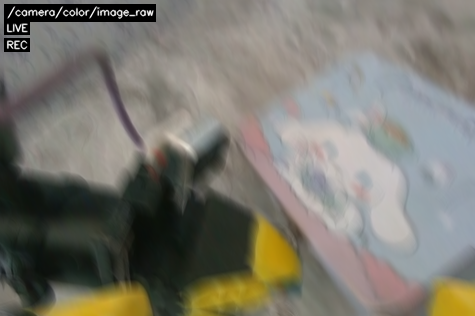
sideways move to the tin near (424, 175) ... right by 3.0 inches
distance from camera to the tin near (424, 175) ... 7.9 inches
